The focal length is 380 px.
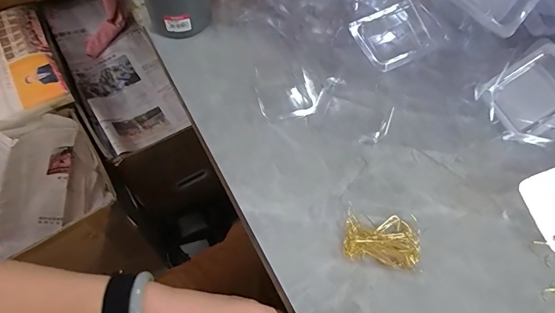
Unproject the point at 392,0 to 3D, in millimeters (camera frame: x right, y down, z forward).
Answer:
(129, -175, 423)

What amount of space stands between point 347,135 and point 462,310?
0.209 m

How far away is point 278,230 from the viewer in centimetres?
38.0

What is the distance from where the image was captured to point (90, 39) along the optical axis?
3.278ft

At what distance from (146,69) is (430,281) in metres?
0.850

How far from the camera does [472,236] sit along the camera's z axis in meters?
0.382

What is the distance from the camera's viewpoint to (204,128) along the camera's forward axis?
0.455 metres

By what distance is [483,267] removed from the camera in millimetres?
366

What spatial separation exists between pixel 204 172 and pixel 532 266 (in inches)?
32.50

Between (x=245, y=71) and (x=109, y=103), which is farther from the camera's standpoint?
(x=109, y=103)

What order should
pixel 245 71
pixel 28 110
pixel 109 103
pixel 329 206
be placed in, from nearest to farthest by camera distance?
pixel 329 206
pixel 245 71
pixel 28 110
pixel 109 103

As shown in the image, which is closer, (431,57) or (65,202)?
(431,57)

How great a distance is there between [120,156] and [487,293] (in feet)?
2.325

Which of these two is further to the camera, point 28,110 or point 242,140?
point 28,110

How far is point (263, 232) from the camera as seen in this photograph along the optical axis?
37.7cm

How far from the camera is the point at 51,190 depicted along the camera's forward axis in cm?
98.3

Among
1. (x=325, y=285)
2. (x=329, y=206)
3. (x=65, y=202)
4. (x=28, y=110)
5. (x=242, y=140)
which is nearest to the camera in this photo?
(x=325, y=285)

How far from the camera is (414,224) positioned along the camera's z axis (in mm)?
383

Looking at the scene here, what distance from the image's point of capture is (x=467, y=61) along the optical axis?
1.521ft

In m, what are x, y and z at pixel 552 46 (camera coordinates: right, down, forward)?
(0.307, -0.123, 0.420)

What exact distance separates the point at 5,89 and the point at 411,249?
894 millimetres

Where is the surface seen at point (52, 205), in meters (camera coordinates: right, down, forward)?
(-0.610, 0.132, 1.020)

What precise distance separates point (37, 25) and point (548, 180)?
43.13 inches
